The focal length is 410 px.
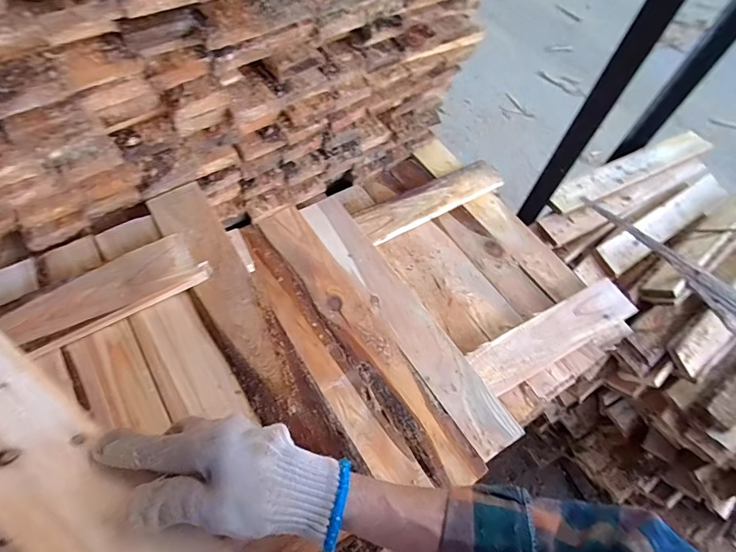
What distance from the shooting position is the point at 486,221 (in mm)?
788

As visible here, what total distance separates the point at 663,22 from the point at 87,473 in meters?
0.831

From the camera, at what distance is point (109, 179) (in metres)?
0.522

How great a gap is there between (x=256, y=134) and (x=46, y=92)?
0.282m

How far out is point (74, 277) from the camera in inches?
19.23

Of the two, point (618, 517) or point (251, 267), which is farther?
point (251, 267)

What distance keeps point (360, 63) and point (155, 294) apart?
43.4 centimetres

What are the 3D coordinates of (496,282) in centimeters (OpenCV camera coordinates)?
(22.4, 1.0, 72.1)

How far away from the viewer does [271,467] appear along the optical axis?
10.59 inches

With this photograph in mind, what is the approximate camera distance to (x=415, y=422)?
55.6cm

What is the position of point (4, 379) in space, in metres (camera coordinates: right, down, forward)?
(-0.272, 0.078, 0.311)

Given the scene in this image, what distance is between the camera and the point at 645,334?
867 mm

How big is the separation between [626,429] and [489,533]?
0.964 m

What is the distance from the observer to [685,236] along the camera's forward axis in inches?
40.79

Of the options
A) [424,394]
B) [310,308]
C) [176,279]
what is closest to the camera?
[176,279]

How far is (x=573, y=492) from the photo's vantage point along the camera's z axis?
152.3 centimetres

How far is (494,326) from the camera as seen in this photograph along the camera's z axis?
677 millimetres

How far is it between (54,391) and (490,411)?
49.1 cm

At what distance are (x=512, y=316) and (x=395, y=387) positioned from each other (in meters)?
0.249

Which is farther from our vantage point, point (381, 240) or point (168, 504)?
point (381, 240)

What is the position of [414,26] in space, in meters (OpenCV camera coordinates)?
(0.075, -0.403, 0.669)

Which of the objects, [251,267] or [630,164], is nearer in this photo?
[251,267]

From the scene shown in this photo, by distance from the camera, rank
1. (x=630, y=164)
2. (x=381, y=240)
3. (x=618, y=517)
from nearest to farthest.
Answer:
(x=618, y=517), (x=381, y=240), (x=630, y=164)
